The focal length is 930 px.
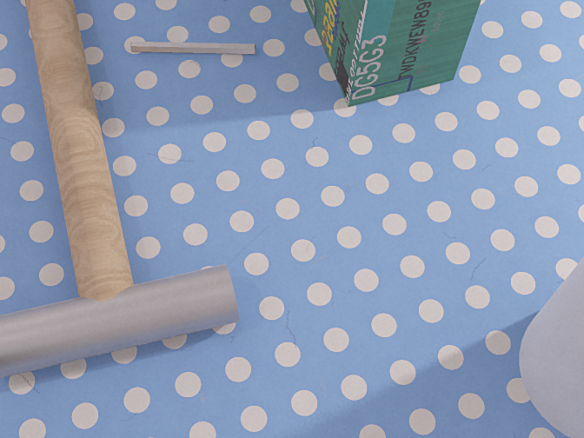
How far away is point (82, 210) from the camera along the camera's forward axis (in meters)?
0.421

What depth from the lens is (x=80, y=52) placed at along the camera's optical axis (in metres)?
0.467

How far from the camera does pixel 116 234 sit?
422 mm

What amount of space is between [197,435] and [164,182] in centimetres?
12.7

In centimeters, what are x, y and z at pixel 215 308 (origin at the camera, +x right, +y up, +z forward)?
(-3.4, -3.9, 40.6)

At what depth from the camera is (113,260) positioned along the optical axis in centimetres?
41.3

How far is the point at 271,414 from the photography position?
0.410 m

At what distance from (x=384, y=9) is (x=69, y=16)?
0.547 feet

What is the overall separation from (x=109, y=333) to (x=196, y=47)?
16.9cm

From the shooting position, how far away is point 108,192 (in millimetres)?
432

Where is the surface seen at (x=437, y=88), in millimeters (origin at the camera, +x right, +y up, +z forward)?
(76, 69, 490)

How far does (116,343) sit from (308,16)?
0.700 feet

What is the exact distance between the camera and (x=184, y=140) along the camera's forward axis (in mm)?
470

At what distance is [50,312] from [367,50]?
18.9cm

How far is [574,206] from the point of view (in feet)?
1.518

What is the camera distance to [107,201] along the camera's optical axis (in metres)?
0.428

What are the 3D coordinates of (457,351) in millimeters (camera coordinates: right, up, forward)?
(76, -61, 427)

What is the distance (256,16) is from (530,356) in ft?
0.760
